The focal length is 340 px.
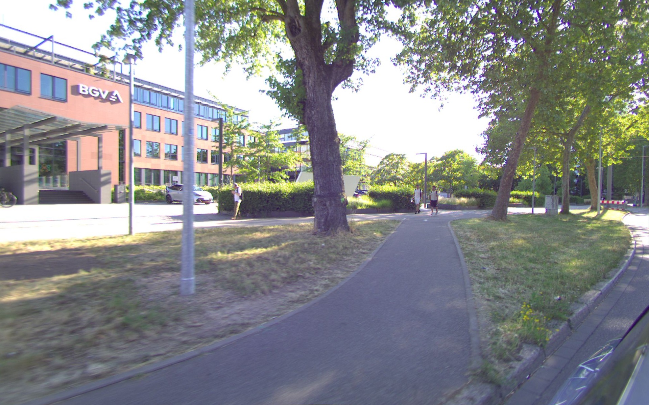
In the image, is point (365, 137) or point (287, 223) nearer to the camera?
point (287, 223)

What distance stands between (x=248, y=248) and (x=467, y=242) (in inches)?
228

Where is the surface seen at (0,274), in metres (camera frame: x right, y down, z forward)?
(-4.67, 1.07, 4.90)

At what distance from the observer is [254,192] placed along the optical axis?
49.4 ft

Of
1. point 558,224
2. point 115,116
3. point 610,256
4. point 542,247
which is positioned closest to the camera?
point 610,256

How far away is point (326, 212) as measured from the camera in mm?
9699

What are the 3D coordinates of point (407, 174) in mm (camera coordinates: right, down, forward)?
(13328, -3491, 51194)

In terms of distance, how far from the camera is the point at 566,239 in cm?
1042

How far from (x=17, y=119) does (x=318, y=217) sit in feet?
84.3

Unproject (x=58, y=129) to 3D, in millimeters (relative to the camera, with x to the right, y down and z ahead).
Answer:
(-17500, -4447, 22414)

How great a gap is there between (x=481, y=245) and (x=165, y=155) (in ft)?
164

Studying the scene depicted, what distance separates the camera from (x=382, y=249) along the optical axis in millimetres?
7860

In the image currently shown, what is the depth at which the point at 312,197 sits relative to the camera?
386 inches

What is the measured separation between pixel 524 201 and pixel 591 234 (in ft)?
87.8

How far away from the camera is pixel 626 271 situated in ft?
22.8

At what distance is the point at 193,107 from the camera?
4.43m

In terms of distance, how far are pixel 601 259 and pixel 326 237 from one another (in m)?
6.21

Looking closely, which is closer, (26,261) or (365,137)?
(26,261)

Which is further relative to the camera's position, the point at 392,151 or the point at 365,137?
the point at 365,137

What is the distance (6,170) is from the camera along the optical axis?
22.0m

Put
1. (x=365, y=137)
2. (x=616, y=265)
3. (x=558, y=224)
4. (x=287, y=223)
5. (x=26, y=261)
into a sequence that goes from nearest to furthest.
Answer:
(x=26, y=261)
(x=616, y=265)
(x=287, y=223)
(x=558, y=224)
(x=365, y=137)

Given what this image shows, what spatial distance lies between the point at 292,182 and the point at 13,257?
1220 centimetres

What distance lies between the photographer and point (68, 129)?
73.4 feet
